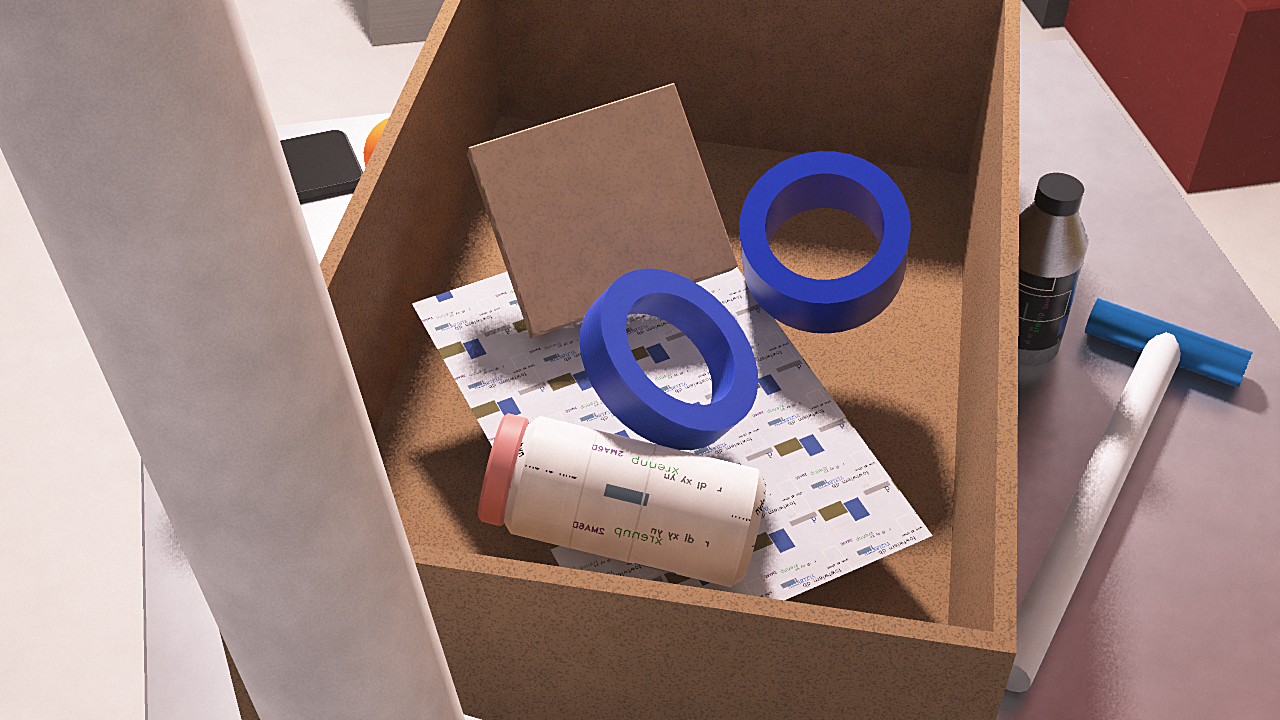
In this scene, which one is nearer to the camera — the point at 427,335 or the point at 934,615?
the point at 934,615

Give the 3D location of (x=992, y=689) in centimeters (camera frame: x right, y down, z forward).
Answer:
(16.9, 15.8, 79.4)

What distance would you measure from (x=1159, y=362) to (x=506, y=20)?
1.805 ft

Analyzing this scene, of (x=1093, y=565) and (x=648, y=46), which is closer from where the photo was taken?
(x=1093, y=565)

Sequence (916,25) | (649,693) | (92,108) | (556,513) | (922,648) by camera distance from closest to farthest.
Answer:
(92,108) → (922,648) → (649,693) → (556,513) → (916,25)

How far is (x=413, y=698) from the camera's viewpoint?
609 millimetres

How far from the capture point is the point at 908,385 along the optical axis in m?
1.14

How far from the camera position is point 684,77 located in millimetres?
1291

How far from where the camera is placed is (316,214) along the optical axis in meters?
1.26

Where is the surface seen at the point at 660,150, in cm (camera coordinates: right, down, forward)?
(1.3, -13.4, 106.3)

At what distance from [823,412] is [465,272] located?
12.20 inches

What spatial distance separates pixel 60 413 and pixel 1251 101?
1.91 m

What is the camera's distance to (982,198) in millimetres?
1148

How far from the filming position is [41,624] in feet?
6.91

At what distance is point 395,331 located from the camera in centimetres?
110.8

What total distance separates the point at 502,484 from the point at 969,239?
0.46 metres

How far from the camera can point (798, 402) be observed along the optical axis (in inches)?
41.17
